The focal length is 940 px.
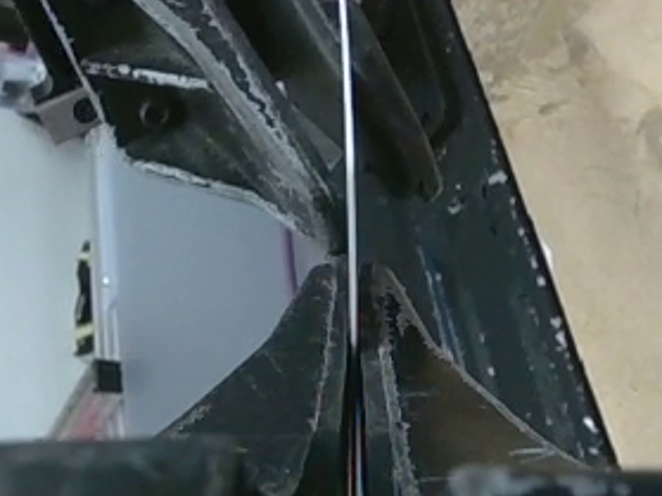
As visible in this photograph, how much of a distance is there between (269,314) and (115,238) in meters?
0.353

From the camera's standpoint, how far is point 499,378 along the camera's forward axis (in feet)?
1.235

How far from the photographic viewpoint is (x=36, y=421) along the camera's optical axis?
252.1cm

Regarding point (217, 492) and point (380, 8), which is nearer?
point (217, 492)

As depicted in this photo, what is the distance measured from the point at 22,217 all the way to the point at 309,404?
284.1cm

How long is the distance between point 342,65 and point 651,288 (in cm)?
20.4

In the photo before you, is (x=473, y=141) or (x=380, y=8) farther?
(x=380, y=8)

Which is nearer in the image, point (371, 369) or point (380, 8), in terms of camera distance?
point (371, 369)

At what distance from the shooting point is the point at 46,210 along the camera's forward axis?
111.44 inches

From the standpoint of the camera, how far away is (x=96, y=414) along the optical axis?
83.3cm

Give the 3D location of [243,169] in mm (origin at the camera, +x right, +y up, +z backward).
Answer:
(-16, 15, -176)

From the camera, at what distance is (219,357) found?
0.629m

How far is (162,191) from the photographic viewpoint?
0.770m

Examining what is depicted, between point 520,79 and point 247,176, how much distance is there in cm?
23.7

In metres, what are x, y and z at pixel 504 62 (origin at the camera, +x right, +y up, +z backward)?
(0.075, 0.080, -0.394)

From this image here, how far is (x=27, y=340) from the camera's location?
2609mm

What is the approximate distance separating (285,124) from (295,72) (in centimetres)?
2.4

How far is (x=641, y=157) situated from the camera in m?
0.320

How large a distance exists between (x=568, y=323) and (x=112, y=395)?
547 mm

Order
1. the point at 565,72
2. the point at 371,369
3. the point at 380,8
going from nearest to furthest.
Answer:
the point at 371,369
the point at 565,72
the point at 380,8

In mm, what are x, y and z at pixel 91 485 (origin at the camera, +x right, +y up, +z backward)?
(-8, -8, -34)

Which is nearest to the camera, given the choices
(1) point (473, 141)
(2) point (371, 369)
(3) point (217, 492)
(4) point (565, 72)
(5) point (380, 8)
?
(3) point (217, 492)

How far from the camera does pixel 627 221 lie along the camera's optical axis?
0.324 metres
